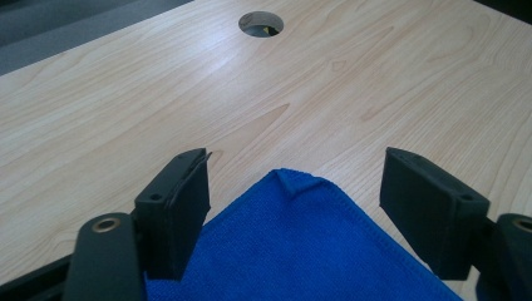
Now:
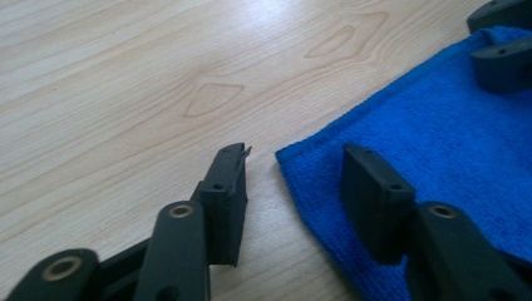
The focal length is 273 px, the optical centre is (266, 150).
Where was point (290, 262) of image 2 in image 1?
out of view
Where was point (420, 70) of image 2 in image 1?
[234, 207]
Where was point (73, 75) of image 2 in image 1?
out of view
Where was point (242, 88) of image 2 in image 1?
hidden
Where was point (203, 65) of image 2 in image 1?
[63, 222]
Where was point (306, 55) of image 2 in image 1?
hidden
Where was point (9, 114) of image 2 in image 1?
out of view
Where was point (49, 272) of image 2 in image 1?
on the gripper
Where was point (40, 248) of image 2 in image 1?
out of view
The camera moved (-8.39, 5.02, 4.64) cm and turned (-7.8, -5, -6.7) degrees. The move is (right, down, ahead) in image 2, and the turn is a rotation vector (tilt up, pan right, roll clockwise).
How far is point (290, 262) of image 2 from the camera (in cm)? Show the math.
Match in image 1: out of view, so can't triangulate
Depth ≈ 10.0 cm
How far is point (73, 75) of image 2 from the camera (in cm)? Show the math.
Match in image 1: out of view, so can't triangulate
Depth ≈ 13.3 cm
